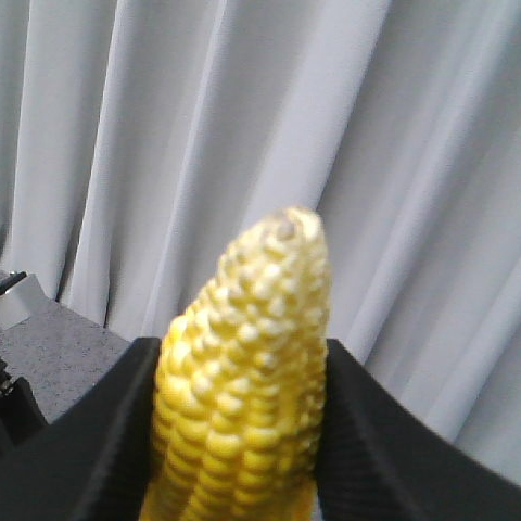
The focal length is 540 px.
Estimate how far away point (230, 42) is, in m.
0.554
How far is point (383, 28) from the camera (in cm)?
52.0
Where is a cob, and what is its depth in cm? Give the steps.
Location: (240, 390)
Endpoints: (159, 357), (323, 374)
Size in pixels = sqrt((323 - 159)^2 + (374 - 357)^2) = 165 px
True size: about 3.0 cm
Distance from the camera = focal length * true size / size in pixels = 540 * 3.0 / 165 = 9.8 cm
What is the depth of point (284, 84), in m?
0.567
